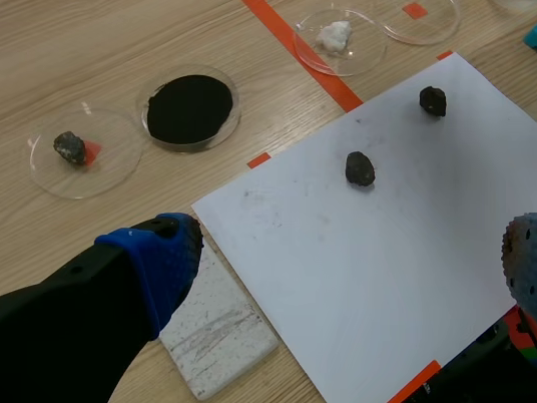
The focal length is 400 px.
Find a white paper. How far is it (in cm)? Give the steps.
Position in the image: (396, 249)
Edges: (345, 115), (491, 324)
Size in pixels = √((491 − 345)² + (324 − 115)²) = 255 px
Real size ≈ 21.4 cm
Depth = focal length × real size ÷ size in pixels = 400 × 21.4 ÷ 255 = 33.6 cm
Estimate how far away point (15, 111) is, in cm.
34.8
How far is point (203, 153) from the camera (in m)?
0.338
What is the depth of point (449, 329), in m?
0.286
